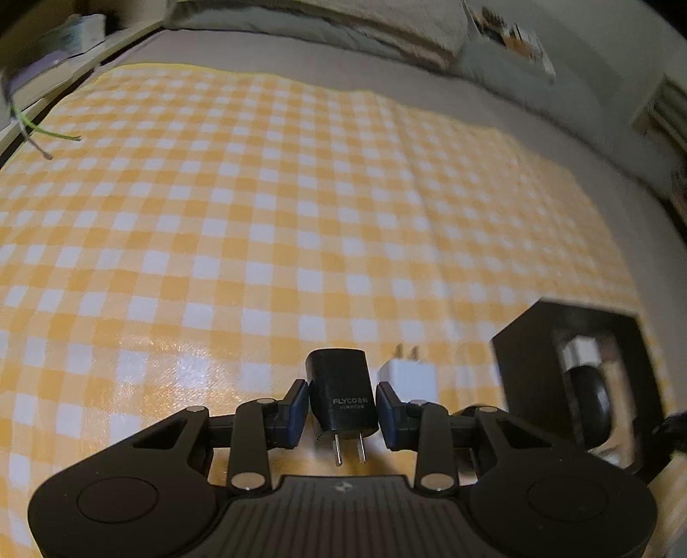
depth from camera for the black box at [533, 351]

About 8.5 inches

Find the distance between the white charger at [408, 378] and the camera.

About 8.0 inches

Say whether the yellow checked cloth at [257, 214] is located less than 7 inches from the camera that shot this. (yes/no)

No

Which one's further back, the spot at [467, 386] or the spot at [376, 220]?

The spot at [376, 220]

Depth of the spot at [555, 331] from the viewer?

About 10.5 inches

